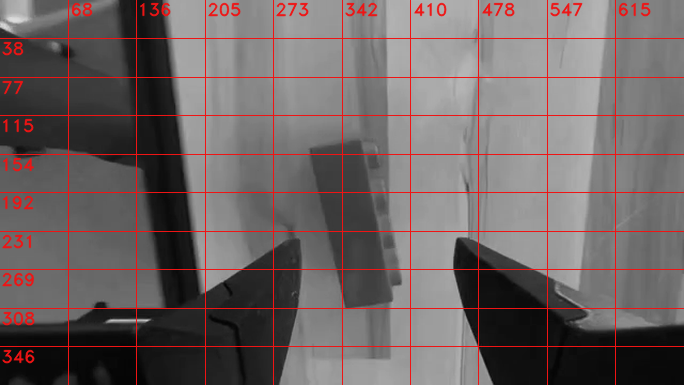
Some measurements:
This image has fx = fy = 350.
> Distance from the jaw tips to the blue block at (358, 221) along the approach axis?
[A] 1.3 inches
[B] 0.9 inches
B
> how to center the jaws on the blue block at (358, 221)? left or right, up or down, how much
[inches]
0.3 inches to the left, 0.0 inches up
